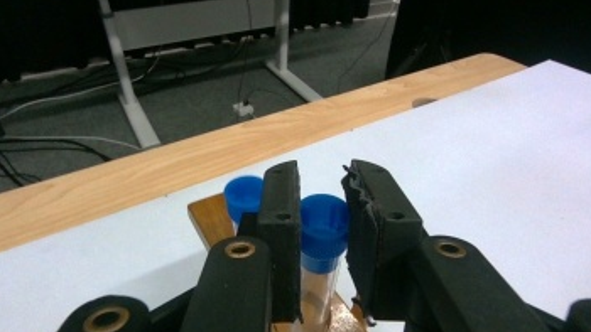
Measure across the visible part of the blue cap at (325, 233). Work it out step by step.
Physical size ≈ 2.1 cm
Opposite edges: (325, 194), (325, 272)
Size in pixels = 272 − 194 = 78 px
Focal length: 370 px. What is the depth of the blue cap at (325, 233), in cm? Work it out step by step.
Depth = focal length × physical size ÷ size in pixels = 370 × 2.1 ÷ 78 = 10.0 cm
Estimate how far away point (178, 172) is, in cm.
35.5
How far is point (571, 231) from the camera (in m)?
0.291
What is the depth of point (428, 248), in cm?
7.1
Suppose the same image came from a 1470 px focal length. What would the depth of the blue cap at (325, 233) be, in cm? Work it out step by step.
Depth = focal length × physical size ÷ size in pixels = 1470 × 2.1 ÷ 78 = 39.6 cm
